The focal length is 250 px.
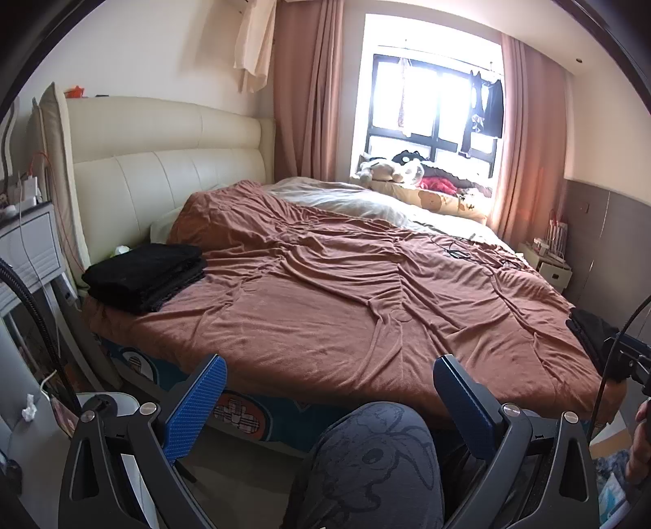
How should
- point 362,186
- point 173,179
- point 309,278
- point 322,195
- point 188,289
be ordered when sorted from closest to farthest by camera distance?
point 188,289 < point 309,278 < point 173,179 < point 322,195 < point 362,186

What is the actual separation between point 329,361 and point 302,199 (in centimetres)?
106.1

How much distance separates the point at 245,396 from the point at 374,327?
1.001 feet

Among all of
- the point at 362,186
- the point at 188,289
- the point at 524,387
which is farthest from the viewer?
the point at 362,186

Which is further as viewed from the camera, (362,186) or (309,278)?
(362,186)

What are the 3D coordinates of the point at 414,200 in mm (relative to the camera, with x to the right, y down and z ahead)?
(660, -600, 1728)

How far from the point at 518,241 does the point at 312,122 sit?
1814 millimetres

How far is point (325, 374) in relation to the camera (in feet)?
1.260

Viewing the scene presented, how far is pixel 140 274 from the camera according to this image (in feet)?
1.493

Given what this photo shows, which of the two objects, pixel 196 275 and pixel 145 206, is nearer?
pixel 196 275

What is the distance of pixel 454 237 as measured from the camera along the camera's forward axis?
114.0cm

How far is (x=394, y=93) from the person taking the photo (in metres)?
1.702

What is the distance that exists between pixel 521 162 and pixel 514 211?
1.286ft

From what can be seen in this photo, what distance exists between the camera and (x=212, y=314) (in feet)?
1.601

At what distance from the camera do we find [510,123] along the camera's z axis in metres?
1.173

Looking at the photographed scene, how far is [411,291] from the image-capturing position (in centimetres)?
65.5

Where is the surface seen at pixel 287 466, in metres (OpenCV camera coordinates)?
(-0.114, 0.540, 0.579)

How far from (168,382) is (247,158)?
57.10 inches

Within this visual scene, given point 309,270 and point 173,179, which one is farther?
point 173,179

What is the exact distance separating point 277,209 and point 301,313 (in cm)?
73.4

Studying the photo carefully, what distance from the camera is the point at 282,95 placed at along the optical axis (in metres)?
1.427

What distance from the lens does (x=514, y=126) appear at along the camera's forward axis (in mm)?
1168

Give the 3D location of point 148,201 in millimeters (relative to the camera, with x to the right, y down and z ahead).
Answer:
(-671, -300, 738)
